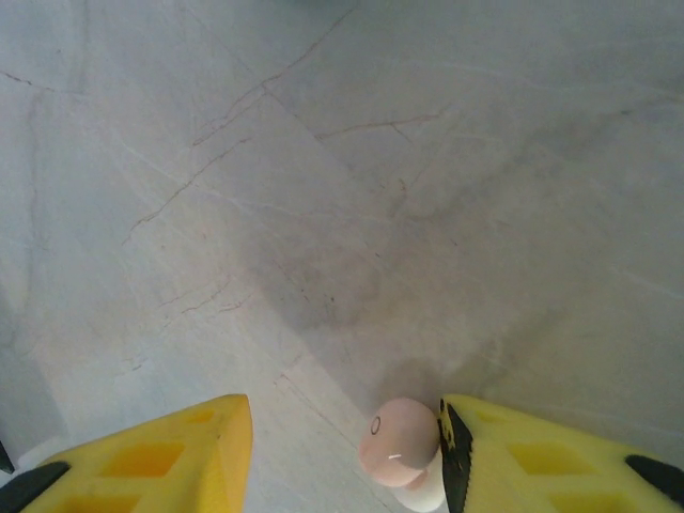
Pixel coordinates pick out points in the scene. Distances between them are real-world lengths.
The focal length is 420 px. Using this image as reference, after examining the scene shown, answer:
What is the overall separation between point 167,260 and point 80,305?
2.87 inches

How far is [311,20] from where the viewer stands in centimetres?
8.2

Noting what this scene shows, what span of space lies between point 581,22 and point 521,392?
6.5cm

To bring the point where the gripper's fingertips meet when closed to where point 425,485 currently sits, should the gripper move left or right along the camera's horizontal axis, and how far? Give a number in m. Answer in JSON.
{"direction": "right", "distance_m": 0.019}

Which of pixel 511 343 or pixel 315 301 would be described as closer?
pixel 511 343

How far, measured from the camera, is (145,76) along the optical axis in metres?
0.112

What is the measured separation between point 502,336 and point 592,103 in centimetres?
4.3

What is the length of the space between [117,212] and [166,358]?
0.055 meters

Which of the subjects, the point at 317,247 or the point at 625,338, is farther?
the point at 317,247

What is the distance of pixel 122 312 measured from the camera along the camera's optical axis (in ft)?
0.523

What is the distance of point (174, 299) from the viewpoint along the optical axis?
138 mm

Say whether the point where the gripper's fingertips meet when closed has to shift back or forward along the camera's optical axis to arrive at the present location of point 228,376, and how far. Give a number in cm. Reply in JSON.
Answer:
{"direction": "forward", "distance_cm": 4.2}

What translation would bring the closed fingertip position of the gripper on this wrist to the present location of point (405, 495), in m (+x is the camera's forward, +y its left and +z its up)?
(0.008, -0.015, -0.022)

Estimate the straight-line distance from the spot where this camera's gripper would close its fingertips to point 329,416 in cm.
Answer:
2.4

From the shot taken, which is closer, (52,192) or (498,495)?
(498,495)

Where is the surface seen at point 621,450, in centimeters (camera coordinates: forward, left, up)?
(6.5, -4.4, -3.0)

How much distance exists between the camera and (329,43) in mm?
82

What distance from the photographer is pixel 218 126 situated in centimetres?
10.4

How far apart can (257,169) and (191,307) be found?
2.21 inches

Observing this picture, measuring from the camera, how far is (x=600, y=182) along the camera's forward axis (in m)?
0.065

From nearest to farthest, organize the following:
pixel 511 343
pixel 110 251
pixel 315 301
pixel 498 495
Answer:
pixel 498 495, pixel 511 343, pixel 315 301, pixel 110 251

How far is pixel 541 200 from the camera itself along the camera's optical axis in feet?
0.230

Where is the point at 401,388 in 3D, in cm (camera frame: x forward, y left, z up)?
(9.9, -1.5, -3.1)

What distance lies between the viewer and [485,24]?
0.067 meters

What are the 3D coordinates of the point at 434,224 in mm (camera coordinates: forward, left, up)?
(82, -19, 6)

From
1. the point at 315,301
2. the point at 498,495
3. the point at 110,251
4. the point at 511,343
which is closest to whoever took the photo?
the point at 498,495
